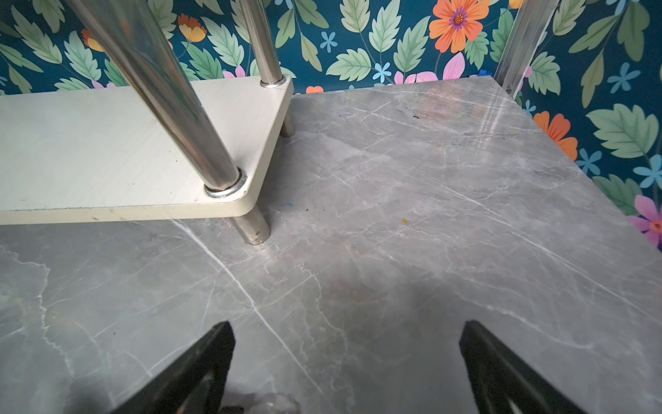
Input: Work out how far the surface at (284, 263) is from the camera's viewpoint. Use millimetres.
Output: It's 202 millimetres away.
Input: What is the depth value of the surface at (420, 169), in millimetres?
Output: The camera is 262 millimetres from the surface at (420, 169).
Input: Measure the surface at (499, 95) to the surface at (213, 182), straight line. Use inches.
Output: It comes to 16 inches.
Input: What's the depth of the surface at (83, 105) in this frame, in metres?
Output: Estimated at 0.28 metres.
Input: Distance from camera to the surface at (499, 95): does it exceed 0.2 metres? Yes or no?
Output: yes
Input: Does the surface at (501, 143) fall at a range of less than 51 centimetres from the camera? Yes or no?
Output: yes
